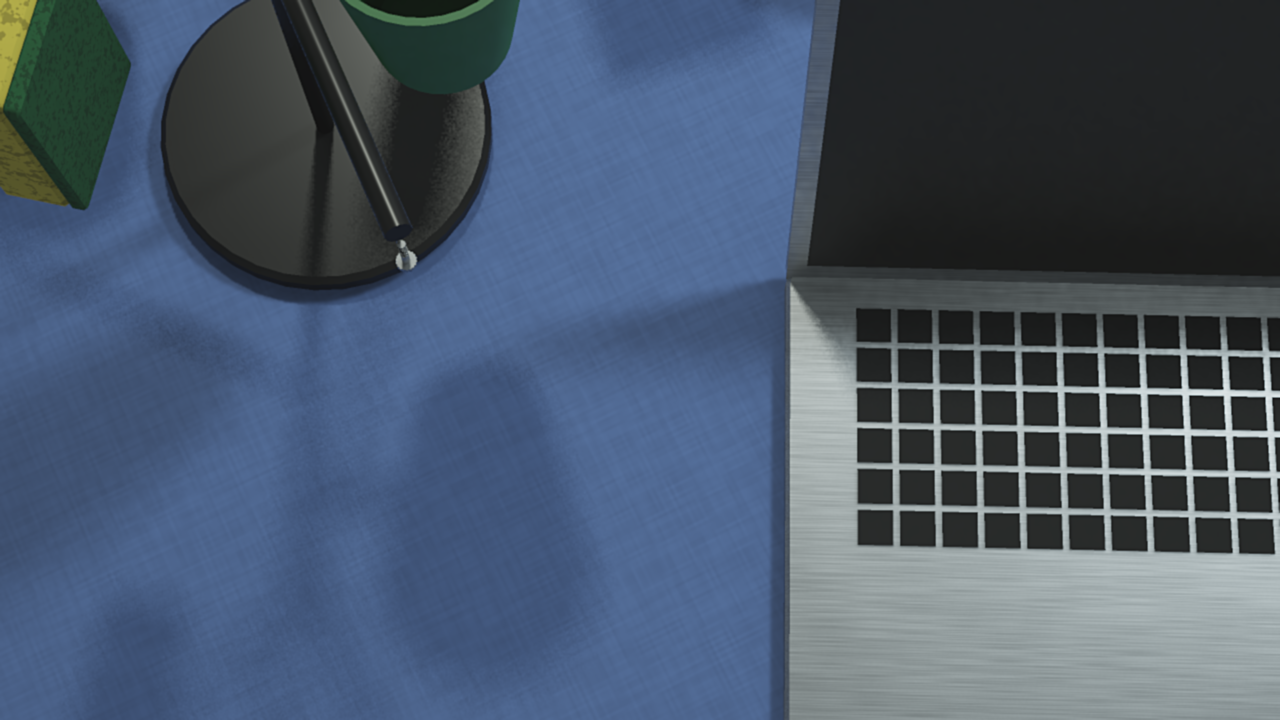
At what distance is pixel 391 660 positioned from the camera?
3.162ft

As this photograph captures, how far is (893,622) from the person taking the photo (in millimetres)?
958

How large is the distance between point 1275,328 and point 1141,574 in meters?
0.13

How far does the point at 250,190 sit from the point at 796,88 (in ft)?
0.87

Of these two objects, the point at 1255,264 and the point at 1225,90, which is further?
the point at 1255,264

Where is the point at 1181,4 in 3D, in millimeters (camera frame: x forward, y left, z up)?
(855, -214, 141)

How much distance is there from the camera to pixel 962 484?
0.97 meters

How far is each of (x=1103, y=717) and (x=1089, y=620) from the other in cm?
4.3

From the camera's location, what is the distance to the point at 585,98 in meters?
1.04

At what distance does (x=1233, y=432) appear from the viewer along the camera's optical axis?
0.98m

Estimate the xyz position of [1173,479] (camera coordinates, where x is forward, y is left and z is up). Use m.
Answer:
(0.976, -0.241, -0.054)

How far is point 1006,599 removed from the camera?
3.153 feet

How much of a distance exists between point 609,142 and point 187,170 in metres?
0.20

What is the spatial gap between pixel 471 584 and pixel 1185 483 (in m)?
0.33

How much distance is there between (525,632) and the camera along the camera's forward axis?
968mm

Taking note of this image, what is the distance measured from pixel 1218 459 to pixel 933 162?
193 millimetres

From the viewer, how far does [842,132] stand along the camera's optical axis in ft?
3.02

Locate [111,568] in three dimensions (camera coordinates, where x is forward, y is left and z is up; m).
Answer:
(0.974, 0.239, -0.094)

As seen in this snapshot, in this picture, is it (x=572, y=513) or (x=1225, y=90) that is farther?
(x=572, y=513)

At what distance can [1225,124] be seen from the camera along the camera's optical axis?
91.1 cm
